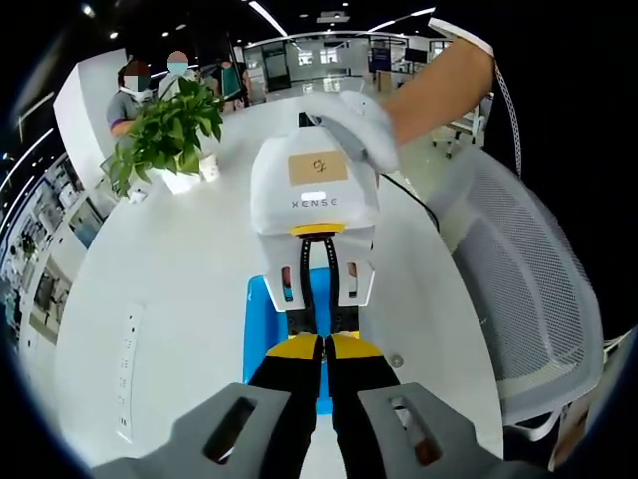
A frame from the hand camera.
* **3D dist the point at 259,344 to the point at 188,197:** 0.495 meters
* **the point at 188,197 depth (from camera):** 0.514 meters
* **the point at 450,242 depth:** 0.352 meters
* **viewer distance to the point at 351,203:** 0.090 meters
